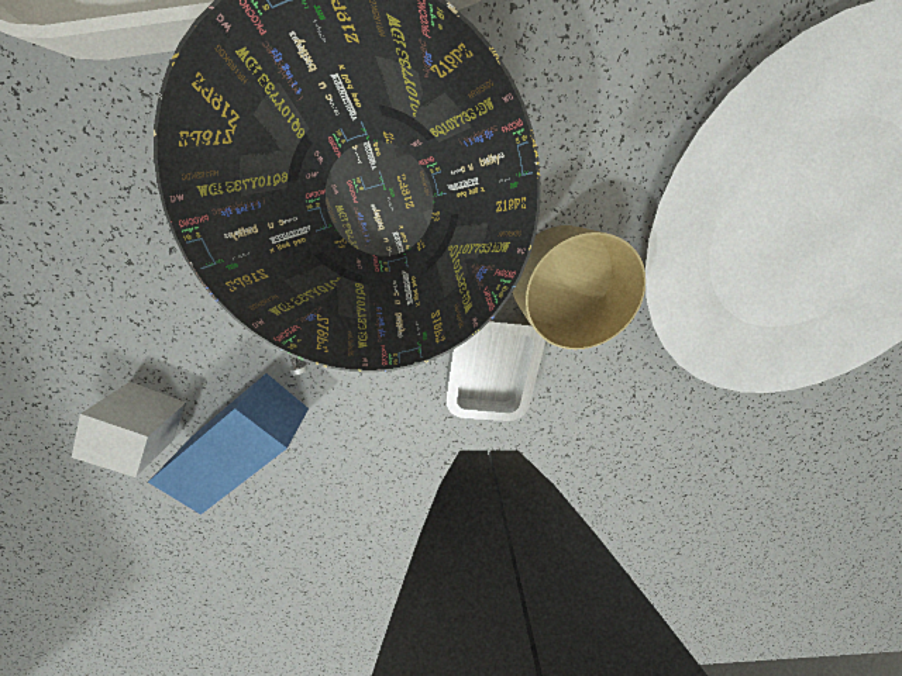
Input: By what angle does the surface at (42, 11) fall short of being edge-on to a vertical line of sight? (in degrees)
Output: 90
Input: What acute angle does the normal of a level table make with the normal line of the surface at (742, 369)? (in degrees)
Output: 11
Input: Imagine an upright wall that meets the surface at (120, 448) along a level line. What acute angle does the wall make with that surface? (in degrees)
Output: 90
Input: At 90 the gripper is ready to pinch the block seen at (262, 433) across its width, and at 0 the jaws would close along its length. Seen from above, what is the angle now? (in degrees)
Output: 39
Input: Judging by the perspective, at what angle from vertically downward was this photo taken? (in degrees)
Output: 24
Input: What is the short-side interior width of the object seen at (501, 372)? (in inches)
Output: 2
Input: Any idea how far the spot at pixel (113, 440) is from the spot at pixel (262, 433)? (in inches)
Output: 4
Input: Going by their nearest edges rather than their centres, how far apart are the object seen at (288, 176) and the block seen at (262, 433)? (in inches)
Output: 3
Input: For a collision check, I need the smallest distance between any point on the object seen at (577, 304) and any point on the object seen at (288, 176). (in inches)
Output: 1
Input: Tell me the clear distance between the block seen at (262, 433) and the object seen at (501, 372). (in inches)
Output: 4
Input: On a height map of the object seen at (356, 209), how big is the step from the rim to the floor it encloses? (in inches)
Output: 3
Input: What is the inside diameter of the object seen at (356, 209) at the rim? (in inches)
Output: 6
